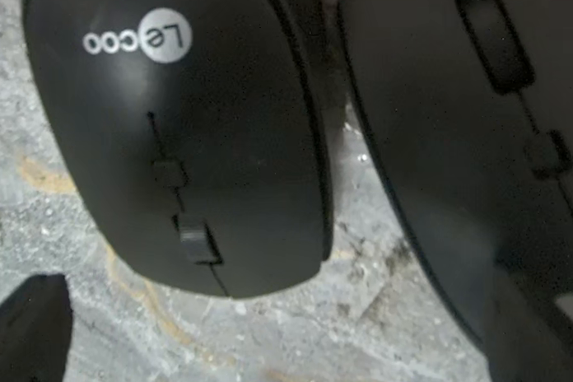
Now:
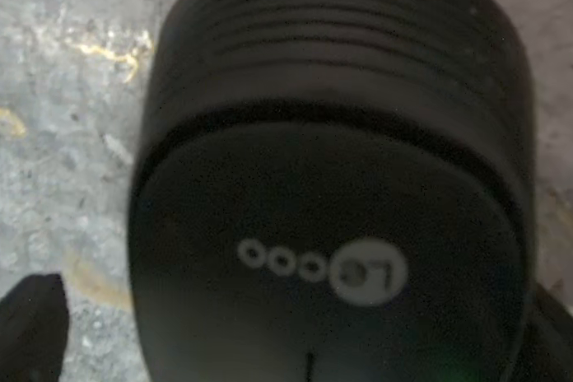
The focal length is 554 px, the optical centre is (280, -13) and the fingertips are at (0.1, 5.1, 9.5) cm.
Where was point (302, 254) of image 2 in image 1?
[120, 33]
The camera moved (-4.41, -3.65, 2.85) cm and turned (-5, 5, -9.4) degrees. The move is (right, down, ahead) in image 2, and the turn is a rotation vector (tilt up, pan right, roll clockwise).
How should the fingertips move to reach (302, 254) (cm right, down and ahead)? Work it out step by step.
Match in image 1: (120, 33)
Lens distortion: small
Without the rotation = (120, 33) rotated by (5, -5, 9.4) degrees = (65, -46)
Parallax in y = -46 - 254 = -300 px
Pixels from centre = -46 - (-13) = -33 px
Depth = (focal length * move down - pixels from centre * move ahead) / parallax = (554 * (-3.65) - (-33) * 2.85) / (-300) = (-2022.1 - (-94.05)) / (-300) = -1928.05 / (-300) = 6.4 cm
Right of the camera: about 0.3 cm
Down from the camera: about 2.9 cm
From the fingertips = (right, down, depth) - fingertips = (0.3, 2.9, 6.4) - (0.1, 5.1, 9.5) = (0.2, -2.2, -3.1) cm
Is that point where the fingertips would close? no
